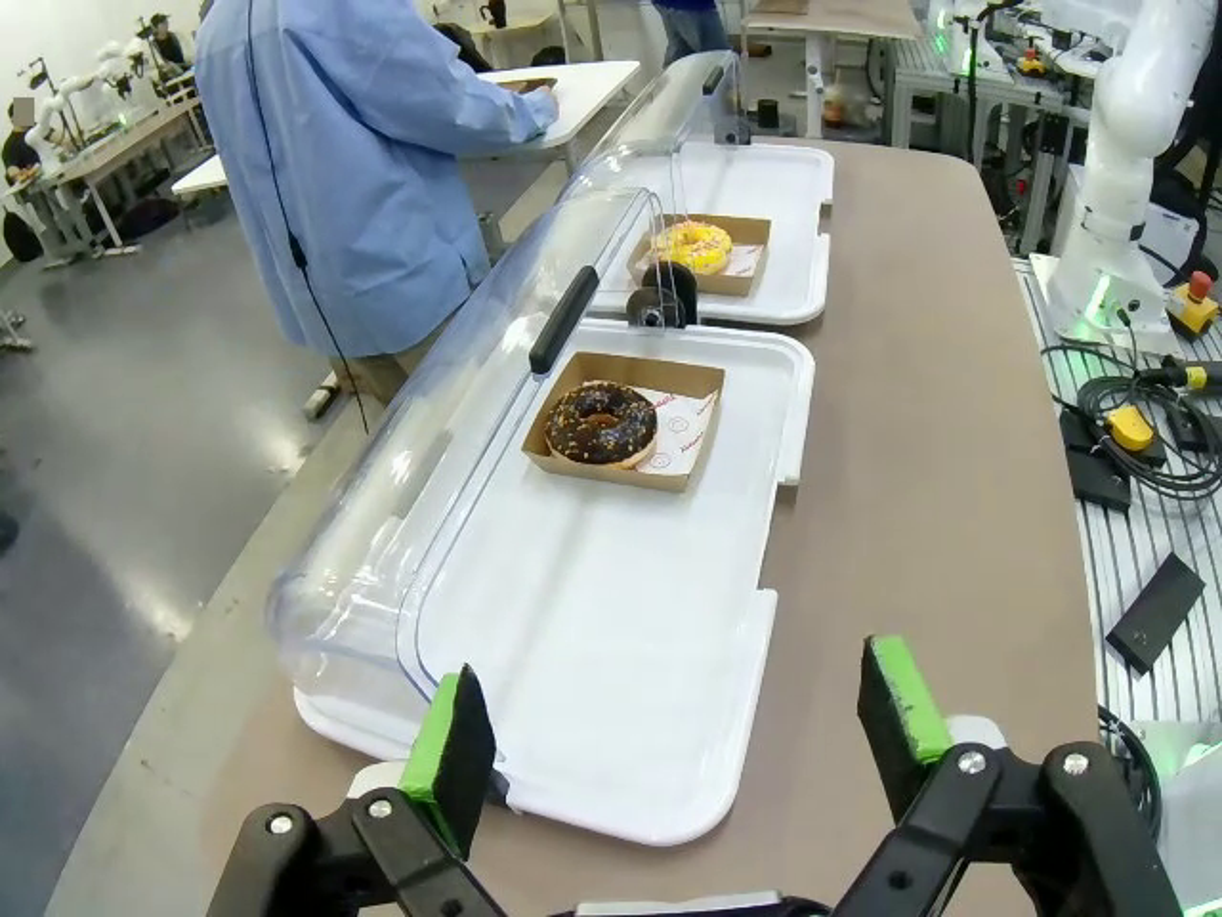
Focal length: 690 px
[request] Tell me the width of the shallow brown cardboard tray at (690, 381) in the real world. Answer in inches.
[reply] 5.7 inches
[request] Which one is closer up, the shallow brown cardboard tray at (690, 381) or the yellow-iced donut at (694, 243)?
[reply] the shallow brown cardboard tray
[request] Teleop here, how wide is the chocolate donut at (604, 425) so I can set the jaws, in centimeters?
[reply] 9.0 centimeters
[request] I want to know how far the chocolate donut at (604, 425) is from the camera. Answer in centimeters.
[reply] 56.3 centimeters
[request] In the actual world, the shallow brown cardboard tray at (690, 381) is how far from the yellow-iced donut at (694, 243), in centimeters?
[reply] 23.0 centimeters
